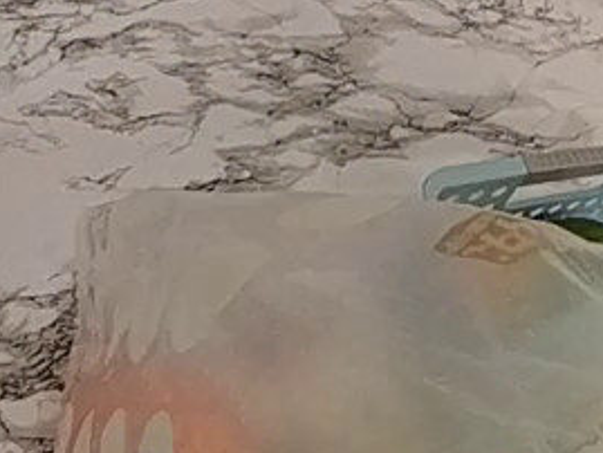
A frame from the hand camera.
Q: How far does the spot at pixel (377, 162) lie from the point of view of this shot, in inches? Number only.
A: 17.9
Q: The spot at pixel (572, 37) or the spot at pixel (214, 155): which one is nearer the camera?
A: spot at pixel (214, 155)
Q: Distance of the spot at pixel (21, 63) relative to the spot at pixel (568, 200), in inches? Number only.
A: 12.9
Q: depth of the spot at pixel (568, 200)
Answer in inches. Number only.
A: 16.1
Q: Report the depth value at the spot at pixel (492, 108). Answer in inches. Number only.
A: 19.9
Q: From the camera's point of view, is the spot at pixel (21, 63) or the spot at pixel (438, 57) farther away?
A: spot at pixel (438, 57)
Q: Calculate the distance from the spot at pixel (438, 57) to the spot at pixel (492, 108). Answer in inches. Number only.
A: 2.1
